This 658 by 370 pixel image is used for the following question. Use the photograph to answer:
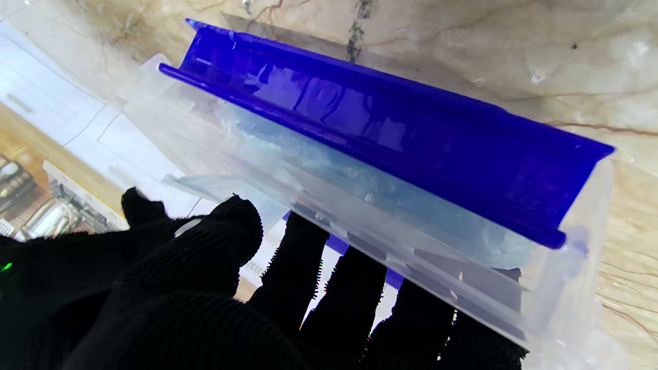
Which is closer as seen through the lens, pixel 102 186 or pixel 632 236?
pixel 632 236

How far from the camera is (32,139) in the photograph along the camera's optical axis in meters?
0.588

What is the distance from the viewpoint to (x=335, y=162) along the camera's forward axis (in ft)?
0.298

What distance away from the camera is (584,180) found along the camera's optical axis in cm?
6.5

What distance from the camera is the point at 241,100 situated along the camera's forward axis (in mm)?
101

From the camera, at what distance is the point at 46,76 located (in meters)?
0.651

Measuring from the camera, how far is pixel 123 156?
1.866 feet

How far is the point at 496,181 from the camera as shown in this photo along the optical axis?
0.071 metres

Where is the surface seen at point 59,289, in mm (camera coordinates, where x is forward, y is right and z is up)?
(103, -97, -35)

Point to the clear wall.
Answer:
[411,257]

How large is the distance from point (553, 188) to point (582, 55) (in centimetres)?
3.7

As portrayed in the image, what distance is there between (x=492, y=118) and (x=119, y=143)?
0.695 meters

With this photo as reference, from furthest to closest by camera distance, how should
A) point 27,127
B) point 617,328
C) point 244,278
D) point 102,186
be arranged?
point 27,127 → point 102,186 → point 244,278 → point 617,328

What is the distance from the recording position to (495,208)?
67 mm

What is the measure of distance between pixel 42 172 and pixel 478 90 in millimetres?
765

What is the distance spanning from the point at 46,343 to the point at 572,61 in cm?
20.6

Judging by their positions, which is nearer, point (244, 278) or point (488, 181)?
point (488, 181)

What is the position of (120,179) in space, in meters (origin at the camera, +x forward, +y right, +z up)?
(0.552, -0.397, 0.031)
